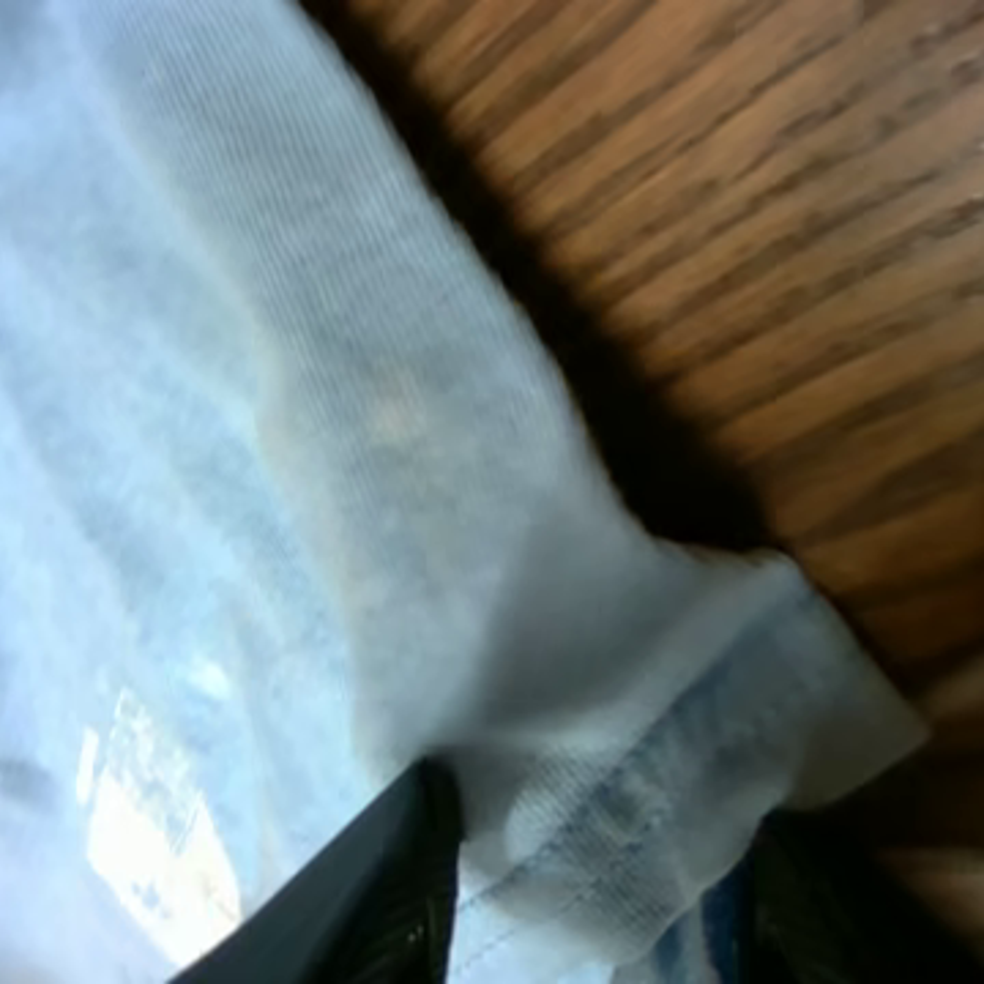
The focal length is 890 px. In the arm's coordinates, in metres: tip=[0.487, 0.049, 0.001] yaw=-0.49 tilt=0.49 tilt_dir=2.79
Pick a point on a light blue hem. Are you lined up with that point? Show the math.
Light blue hem: pixel (630, 791)
Spot straight below the gripper: (591, 813)
Gap right in the picture ~ 0.004 m
Gap up in the picture ~ 0.007 m
Picture right, in the arm's axes = (cos(yaw), sin(yaw)) = (cos(-0.49), sin(-0.49)) = (0.882, -0.471)
Picture up, in the arm's axes = (-sin(yaw), cos(yaw)) = (0.471, 0.882)
Move = gap right * picture right + gap up * picture up = 0.004 * (0.882, -0.471) + 0.007 * (0.471, 0.882) = (0.007, 0.004) m
Target = tip + move = (0.487, 0.049) + (0.007, 0.004) = (0.494, 0.053) m
Length of the move = sqrt(0.007**2 + 0.004**2) = 0.008 m
Lined up (within 0.02 m)? 0.008 < 0.02, so yes
